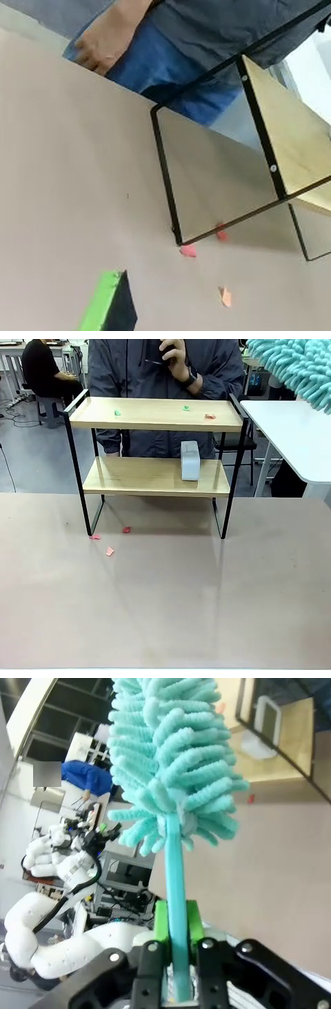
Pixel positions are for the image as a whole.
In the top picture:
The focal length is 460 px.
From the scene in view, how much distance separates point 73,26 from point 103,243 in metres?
1.536

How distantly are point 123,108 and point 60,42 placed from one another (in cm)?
121.0

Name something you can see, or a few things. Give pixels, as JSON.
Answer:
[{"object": "shelf", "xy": [318, 149]}]

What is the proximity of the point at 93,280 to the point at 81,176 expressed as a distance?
0.383ft

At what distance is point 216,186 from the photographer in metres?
0.720

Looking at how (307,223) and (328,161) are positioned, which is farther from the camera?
(307,223)

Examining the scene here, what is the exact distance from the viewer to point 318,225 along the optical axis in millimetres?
1002

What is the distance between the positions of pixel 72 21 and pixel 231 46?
1.273 meters

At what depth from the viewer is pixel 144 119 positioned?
2.099 feet

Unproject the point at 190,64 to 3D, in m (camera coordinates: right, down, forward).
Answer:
(0.040, -0.171, 0.765)

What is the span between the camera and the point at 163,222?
1.879 feet

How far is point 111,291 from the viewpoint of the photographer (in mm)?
127

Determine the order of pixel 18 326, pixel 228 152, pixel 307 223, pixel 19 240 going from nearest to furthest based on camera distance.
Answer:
pixel 18 326
pixel 19 240
pixel 228 152
pixel 307 223

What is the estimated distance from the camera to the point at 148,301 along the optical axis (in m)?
0.488

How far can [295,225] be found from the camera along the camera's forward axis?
89.6 centimetres

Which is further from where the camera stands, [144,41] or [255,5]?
[144,41]

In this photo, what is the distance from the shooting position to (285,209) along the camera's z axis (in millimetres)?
892

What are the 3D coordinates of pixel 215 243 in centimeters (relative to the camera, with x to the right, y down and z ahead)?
(7.0, 11.1, 64.3)
